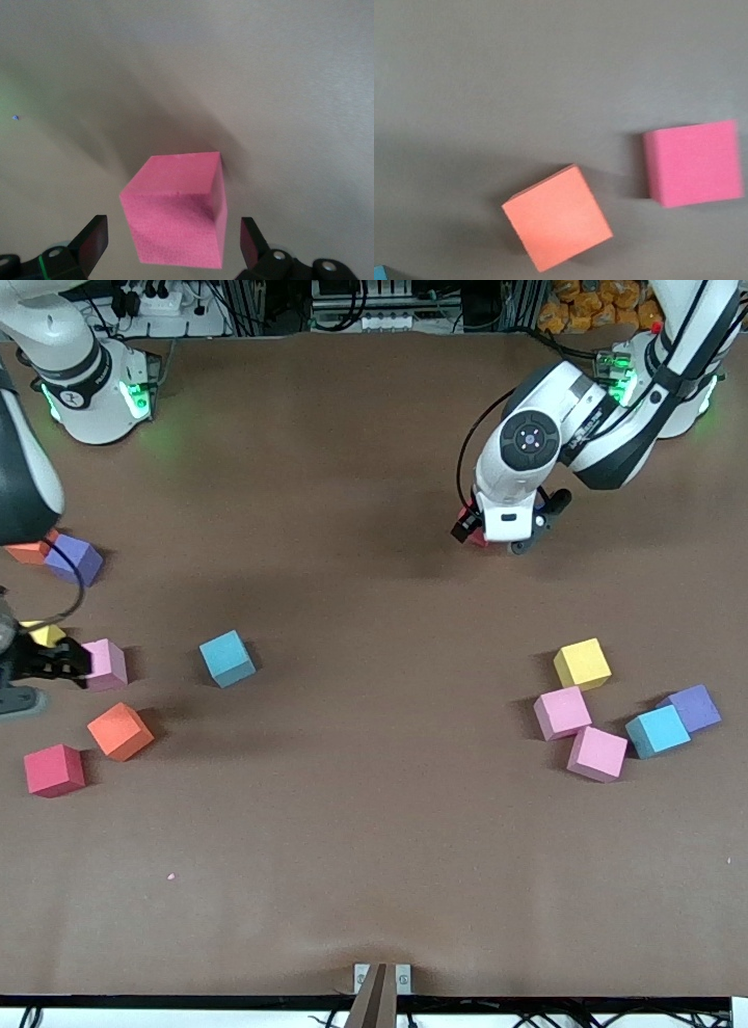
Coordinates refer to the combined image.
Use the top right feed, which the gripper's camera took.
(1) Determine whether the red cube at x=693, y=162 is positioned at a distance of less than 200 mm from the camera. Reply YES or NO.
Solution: NO.
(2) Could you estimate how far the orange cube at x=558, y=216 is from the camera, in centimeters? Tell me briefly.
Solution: The range from the camera to the orange cube at x=558, y=216 is 30 cm.
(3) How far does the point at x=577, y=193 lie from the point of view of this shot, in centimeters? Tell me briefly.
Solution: From the lens, the point at x=577, y=193 is about 30 cm away.
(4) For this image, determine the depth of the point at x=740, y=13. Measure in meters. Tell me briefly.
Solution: The camera sees the point at x=740, y=13 at a depth of 0.35 m.
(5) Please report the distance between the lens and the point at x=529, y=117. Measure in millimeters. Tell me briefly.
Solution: The distance from the camera to the point at x=529, y=117 is 363 mm.
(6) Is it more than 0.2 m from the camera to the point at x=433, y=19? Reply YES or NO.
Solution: YES.
